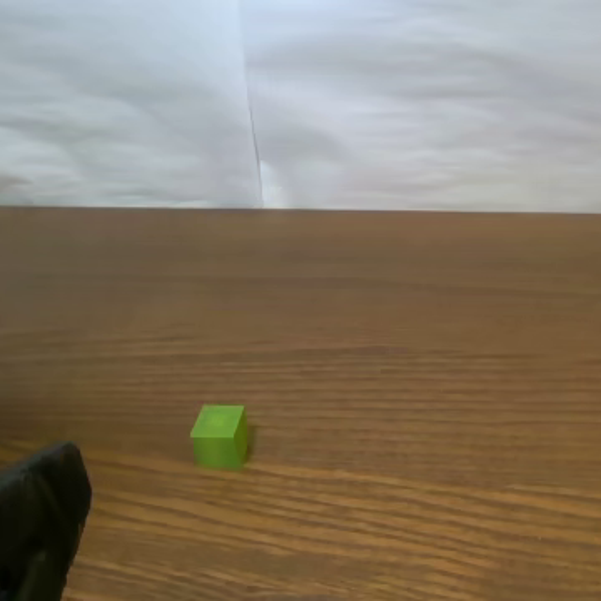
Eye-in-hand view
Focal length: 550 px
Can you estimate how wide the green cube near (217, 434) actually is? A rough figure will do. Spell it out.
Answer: Three centimetres.
